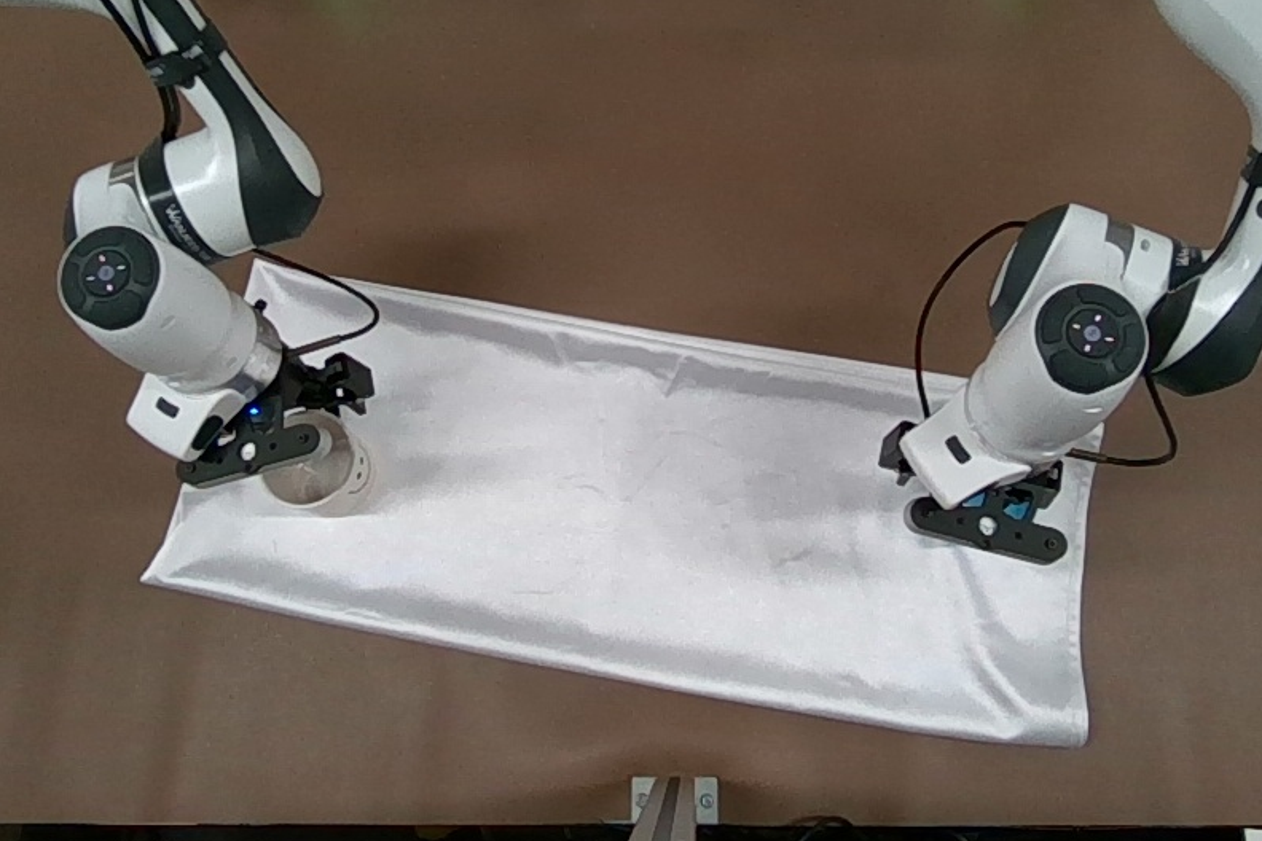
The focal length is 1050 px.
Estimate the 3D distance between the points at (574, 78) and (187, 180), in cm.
55.8
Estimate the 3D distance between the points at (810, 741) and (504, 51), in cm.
81.5
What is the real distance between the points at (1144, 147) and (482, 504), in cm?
82.0
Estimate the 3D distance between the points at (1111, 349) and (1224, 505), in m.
0.51
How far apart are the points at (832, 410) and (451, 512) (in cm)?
39.6
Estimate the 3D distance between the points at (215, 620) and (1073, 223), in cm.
85.6
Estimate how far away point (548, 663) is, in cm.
99.0
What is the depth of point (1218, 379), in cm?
70.1
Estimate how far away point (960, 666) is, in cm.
98.1
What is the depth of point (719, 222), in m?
1.15
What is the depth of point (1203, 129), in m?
1.19
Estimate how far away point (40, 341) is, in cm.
112.4
